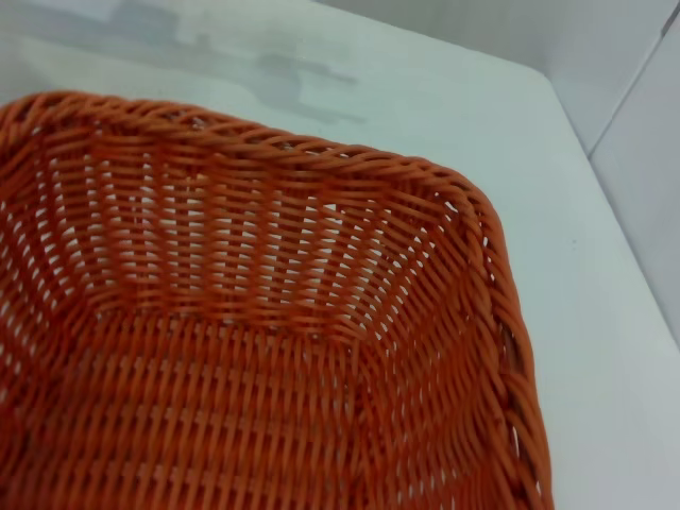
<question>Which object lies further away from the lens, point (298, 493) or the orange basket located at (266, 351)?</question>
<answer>the orange basket located at (266, 351)</answer>
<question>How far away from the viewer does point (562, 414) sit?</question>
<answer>about 0.337 m</answer>
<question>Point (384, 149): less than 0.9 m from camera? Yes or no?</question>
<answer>yes</answer>
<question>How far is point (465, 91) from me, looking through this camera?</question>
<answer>about 0.615 m</answer>
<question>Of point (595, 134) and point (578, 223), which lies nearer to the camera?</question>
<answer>point (578, 223)</answer>
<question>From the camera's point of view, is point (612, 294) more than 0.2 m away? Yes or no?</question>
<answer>yes</answer>
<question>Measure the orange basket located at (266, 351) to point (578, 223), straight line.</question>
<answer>about 0.293 m</answer>
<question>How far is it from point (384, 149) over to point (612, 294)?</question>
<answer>about 0.191 m</answer>
